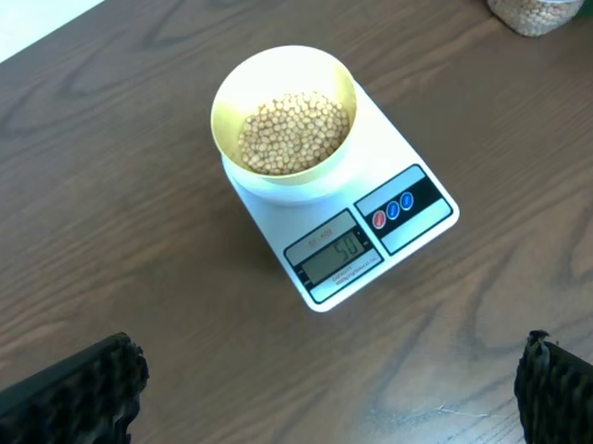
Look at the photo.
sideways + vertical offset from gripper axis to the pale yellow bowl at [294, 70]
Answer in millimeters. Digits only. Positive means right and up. (-34, 38)
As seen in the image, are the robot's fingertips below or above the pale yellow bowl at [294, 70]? below
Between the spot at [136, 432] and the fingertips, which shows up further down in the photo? the spot at [136, 432]
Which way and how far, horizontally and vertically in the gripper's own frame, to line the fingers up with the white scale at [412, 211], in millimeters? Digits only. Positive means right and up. (66, -70)
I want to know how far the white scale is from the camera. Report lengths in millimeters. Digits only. 342
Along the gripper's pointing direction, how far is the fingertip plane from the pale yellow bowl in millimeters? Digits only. 295
